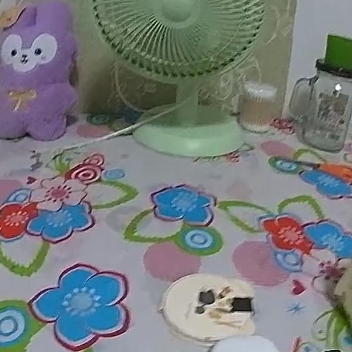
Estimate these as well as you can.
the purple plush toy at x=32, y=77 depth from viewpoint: 545 mm
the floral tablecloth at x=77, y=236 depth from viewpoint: 387 mm
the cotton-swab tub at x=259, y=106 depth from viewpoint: 638 mm
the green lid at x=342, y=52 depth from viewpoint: 546 mm
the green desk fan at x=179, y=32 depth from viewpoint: 435 mm
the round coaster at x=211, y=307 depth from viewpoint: 305 mm
